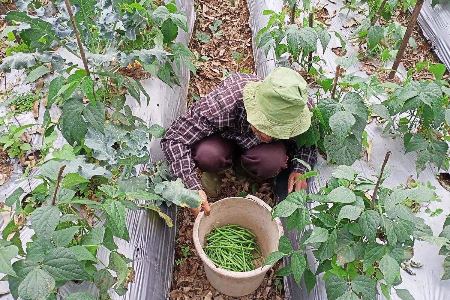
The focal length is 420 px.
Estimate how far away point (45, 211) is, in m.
1.398
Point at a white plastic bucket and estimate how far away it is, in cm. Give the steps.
Pixel: (246, 219)
Endpoints: (229, 295), (247, 196)
Apparent size = sqrt((247 - 229)^2 + (295 - 196)^2) = 101 px
True size ≈ 48.5 cm
Depth = focal length * true size / apparent size = 420 * 48.5 / 101 = 201.7 cm
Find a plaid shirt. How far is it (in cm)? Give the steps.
Pixel: (222, 122)
Endpoints: (162, 138), (313, 105)
Apparent size = sqrt((313 - 162)^2 + (138 - 105)^2) = 155 px
True size ≈ 73.9 cm
Depth = focal length * true size / apparent size = 420 * 73.9 / 155 = 200.2 cm
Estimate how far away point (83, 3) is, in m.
1.792
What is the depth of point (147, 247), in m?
1.908
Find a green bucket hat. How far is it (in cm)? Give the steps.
Pixel: (278, 104)
Endpoints: (266, 77), (294, 135)
Apparent size = sqrt((294 - 266)^2 + (135 - 77)^2) = 64 px
True size ≈ 27.2 cm
Depth = focal length * true size / apparent size = 420 * 27.2 / 64 = 178.5 cm
